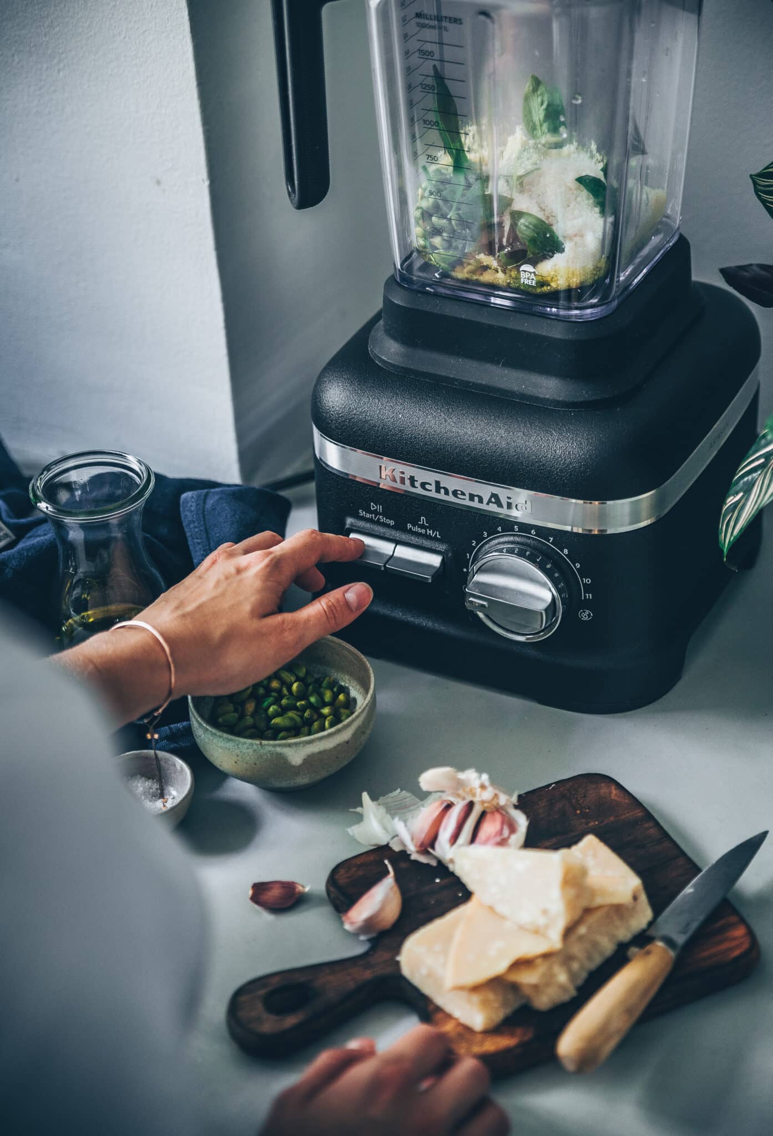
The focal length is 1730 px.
<question>What's the ceramic bowl at [297, 751]'s width (cm)? Round it. Spell it out.</question>
<answer>nine centimetres</answer>
<question>Width of the garlic clove at [375, 908] please. (in cm) Round it. Spell it out.</question>
<answer>two centimetres</answer>
<question>Determine whether the parmesan cheese wedge at [579, 952] or the glass carafe at [98, 538] is closer to the camera.</question>
<answer>the parmesan cheese wedge</answer>
